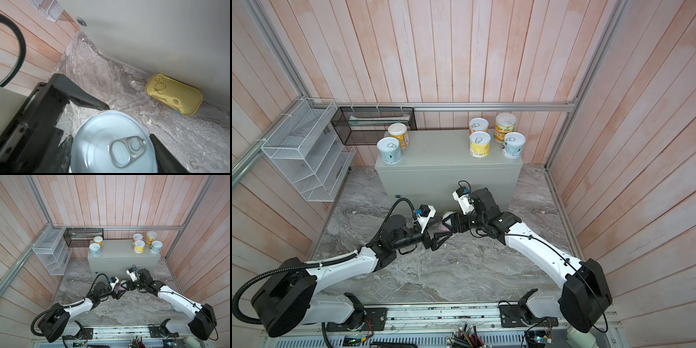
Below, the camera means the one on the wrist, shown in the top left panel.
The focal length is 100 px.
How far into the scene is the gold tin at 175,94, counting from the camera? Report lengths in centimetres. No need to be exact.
Approx. 20 cm.
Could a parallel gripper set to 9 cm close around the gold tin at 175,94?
Yes.
